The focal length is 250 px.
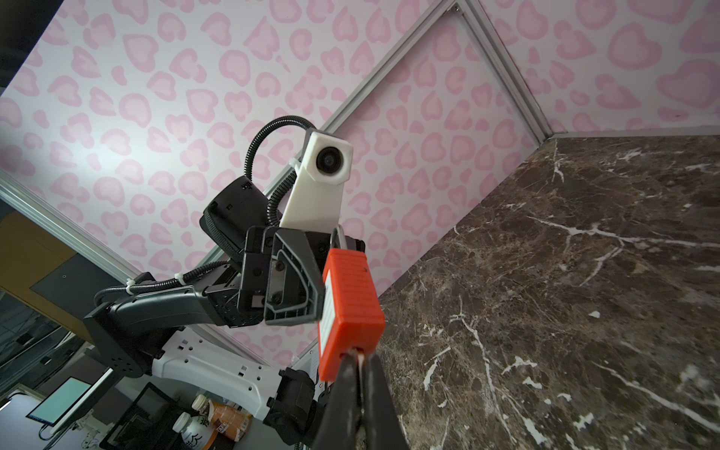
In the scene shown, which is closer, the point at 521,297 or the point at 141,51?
the point at 521,297

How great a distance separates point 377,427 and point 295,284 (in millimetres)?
131

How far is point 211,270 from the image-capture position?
0.34m

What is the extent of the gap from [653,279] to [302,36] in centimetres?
72.5

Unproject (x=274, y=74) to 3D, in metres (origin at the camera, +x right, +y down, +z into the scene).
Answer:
(-0.199, -0.336, 0.599)

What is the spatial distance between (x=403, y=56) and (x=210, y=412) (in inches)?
38.85

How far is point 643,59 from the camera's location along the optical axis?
1.280ft

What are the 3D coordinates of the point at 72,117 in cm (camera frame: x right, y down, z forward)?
(-66.2, -23.7, 58.4)

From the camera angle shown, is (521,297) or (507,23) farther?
(507,23)

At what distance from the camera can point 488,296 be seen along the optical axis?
441 mm

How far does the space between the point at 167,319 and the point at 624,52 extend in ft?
2.58

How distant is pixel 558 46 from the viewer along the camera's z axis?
486 mm

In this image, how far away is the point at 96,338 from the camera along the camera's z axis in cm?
35.6

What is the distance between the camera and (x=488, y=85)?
2.098ft

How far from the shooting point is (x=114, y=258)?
25.88 inches

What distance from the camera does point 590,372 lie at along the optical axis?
277 mm

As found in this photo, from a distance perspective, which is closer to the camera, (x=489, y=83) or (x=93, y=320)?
(x=93, y=320)

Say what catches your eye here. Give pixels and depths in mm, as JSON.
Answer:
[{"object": "key", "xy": [360, 367], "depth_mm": 84}]
